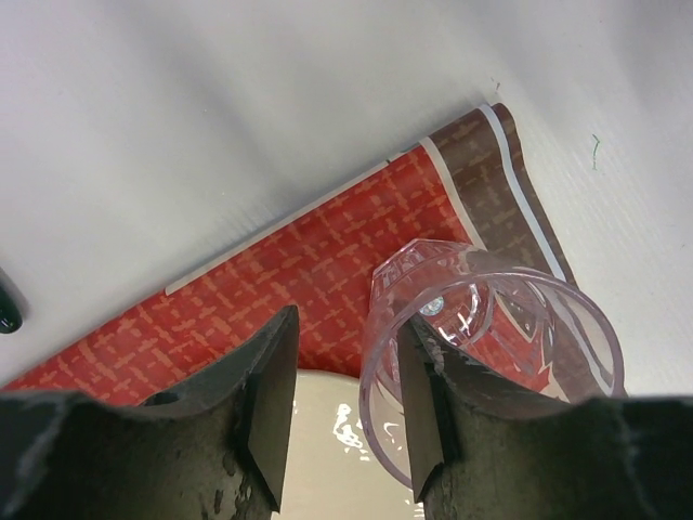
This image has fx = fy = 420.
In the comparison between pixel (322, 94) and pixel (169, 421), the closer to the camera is pixel (169, 421).
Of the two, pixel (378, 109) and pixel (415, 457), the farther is pixel (378, 109).
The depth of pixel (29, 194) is 19.3 cm.
